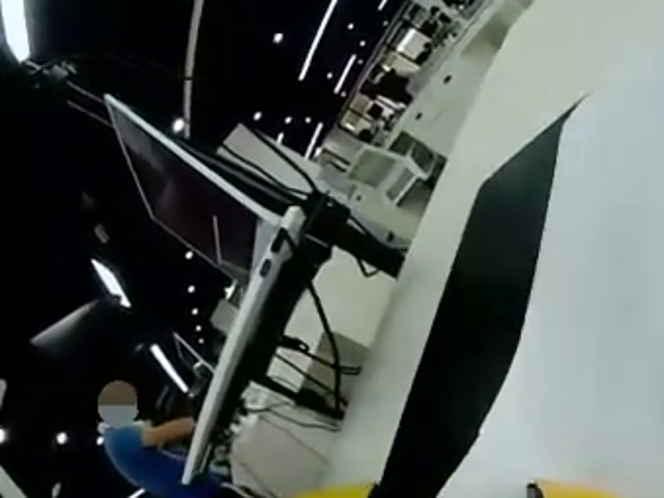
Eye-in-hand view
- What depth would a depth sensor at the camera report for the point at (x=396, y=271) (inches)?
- 22.1 inches
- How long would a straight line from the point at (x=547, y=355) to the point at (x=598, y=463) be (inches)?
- 2.2 inches
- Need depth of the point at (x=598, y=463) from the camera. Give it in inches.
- 3.4 inches
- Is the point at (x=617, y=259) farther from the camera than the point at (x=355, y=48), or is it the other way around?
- the point at (x=355, y=48)
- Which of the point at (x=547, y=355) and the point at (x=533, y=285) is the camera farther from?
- the point at (x=533, y=285)
